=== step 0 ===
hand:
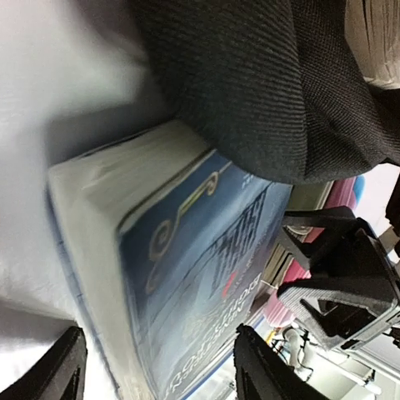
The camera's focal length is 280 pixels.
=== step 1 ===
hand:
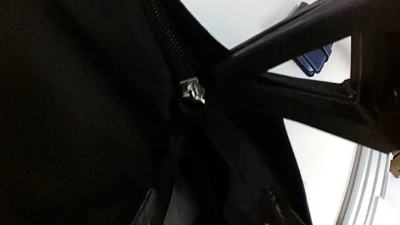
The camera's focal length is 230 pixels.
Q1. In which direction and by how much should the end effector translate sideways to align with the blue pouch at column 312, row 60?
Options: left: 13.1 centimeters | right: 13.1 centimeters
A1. right: 13.1 centimeters

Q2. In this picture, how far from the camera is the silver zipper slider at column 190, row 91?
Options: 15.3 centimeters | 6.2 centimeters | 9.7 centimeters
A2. 9.7 centimeters

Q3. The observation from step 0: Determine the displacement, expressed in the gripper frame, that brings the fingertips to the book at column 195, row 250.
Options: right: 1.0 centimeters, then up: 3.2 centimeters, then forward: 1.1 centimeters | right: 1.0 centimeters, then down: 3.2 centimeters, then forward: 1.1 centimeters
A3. right: 1.0 centimeters, then up: 3.2 centimeters, then forward: 1.1 centimeters

